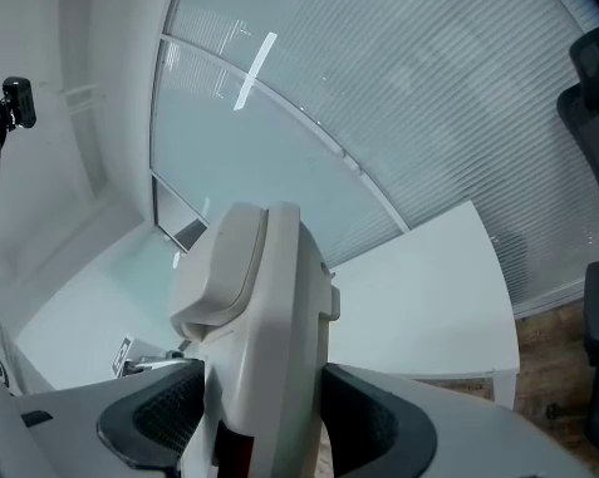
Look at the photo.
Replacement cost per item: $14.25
If you measured straight from the table at pixel 425,295 to the spot at pixel 258,388 with a ruler, what would you get? (in cm)
53.7 cm
Need the closer of the point at 117,149 and the point at 387,369 to the camera.
the point at 387,369
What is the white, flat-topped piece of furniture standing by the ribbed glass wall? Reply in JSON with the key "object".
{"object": "table"}
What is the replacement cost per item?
The replacement cost is $14.25 per item.
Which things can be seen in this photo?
There is a cream plastic object between dark gripper fingers, a white table, a glass partition, parts of a black chair and a wooden floor.
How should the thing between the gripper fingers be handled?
Hold it firmly by its sides without squeezing too hard, and set it down gently so that its plastic casing doesn't crack.
